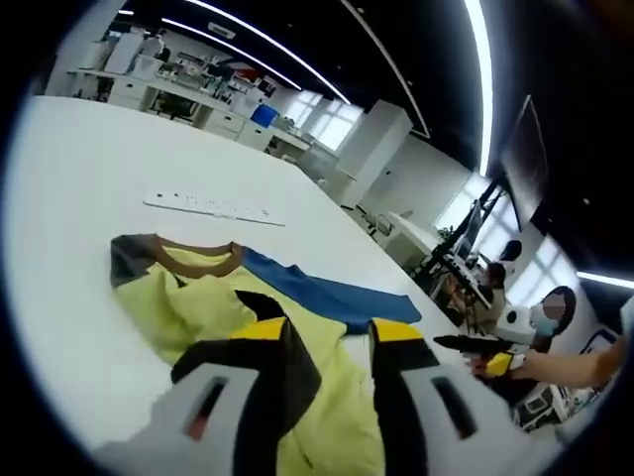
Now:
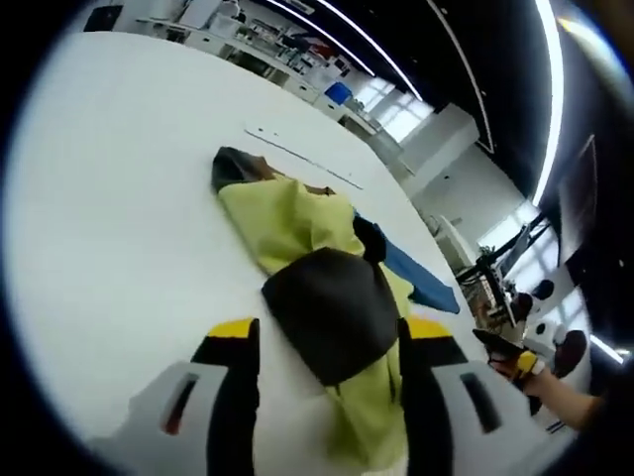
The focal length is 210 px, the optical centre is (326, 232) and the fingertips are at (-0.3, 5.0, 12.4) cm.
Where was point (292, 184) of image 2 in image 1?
[162, 281]
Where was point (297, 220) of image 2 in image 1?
[176, 314]
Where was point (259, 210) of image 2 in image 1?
[143, 309]
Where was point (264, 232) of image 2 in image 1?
[155, 327]
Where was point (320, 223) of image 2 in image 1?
[192, 319]
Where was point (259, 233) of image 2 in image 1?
[151, 328]
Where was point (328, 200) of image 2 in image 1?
[199, 290]
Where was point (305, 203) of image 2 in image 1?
[176, 300]
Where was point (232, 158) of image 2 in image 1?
[120, 252]
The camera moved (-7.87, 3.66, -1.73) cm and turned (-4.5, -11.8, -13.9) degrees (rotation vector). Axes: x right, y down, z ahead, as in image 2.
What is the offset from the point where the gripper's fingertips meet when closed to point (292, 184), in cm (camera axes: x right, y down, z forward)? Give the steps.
In image 1: (162, 281)
Lens distortion: too large to triangulate
Depth by eye ≈ 16.7 cm
Right of the camera = (x - centre x) × depth / focal length = (292 - 326) × 16.7 / 210 = -2.7 cm
Down from the camera = (y - centre y) × depth / focal length = (184 - 232) × 16.7 / 210 = -3.8 cm
From the fingertips = (right, down, depth) - fingertips = (-2.7, -3.8, 16.7) - (-0.3, 5.0, 12.4) = (-2.4, -8.8, 4.3) cm
Between the fingers? no
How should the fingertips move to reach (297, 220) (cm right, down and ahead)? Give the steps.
In image 1: (176, 314)
Lens distortion: too large to triangulate
Depth by eye ≈ 16.5 cm
Right of the camera = (x - centre x) × depth / focal length = (297 - 326) × 16.5 / 210 = -2.3 cm
Down from the camera = (y - centre y) × depth / focal length = (220 - 232) × 16.5 / 210 = -0.9 cm
From the fingertips = (right, down, depth) - fingertips = (-2.3, -0.9, 16.5) - (-0.3, 5.0, 12.4) = (-2.0, -5.9, 4.1) cm
Between the fingers? no
